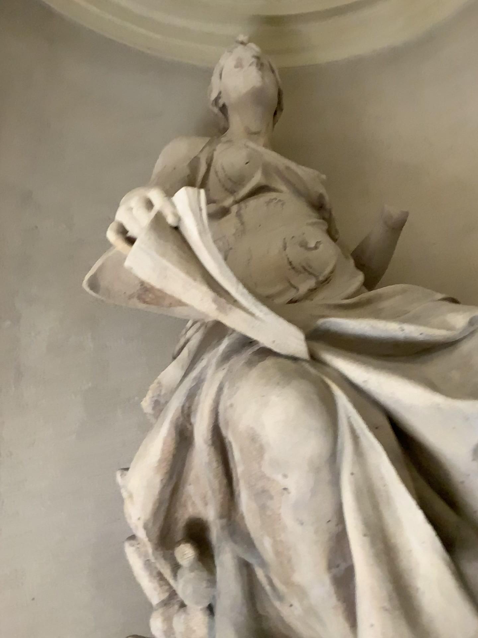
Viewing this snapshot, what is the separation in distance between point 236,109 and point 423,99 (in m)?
1.38

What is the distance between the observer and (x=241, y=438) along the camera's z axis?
3.81 feet

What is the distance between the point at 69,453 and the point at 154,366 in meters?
0.53

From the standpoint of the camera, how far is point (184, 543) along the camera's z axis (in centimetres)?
147

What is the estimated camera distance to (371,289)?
205 centimetres

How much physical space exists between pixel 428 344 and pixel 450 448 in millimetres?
275

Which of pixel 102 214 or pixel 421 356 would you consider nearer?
pixel 421 356

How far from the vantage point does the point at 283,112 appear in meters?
3.38

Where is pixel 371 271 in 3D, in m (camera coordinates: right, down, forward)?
(0.55, -0.19, 2.23)

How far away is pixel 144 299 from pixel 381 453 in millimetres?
739

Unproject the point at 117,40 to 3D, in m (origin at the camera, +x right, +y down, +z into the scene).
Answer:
(-0.75, -1.69, 3.24)

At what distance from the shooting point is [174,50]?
3.45 meters

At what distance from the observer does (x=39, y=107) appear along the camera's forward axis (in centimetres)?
262

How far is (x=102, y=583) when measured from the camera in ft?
6.25

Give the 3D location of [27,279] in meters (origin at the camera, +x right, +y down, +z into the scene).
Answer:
(-0.88, -0.16, 2.21)

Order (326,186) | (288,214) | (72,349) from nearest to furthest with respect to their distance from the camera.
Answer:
(288,214) → (72,349) → (326,186)

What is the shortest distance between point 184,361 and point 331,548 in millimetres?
720

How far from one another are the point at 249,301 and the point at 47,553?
1236mm

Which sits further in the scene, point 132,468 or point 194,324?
point 194,324

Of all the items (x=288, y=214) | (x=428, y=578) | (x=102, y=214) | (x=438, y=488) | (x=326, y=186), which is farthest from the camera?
(x=326, y=186)

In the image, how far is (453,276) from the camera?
2.76 m

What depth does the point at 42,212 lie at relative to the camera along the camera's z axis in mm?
2393

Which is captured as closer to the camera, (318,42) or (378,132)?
(378,132)
